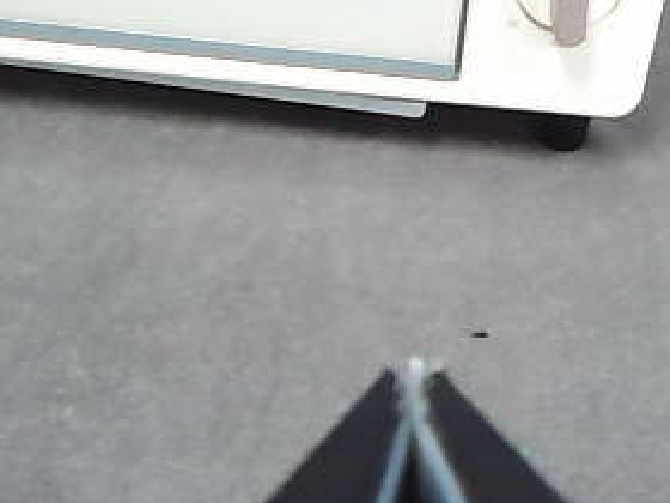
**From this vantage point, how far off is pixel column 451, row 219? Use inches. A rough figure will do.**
14 inches

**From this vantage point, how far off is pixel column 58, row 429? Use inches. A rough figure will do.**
11 inches

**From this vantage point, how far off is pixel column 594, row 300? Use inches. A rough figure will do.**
13 inches

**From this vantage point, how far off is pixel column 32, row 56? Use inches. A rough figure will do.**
15 inches

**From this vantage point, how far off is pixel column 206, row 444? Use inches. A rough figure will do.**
11 inches

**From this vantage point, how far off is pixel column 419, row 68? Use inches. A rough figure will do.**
14 inches

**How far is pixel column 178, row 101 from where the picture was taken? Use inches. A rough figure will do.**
16 inches

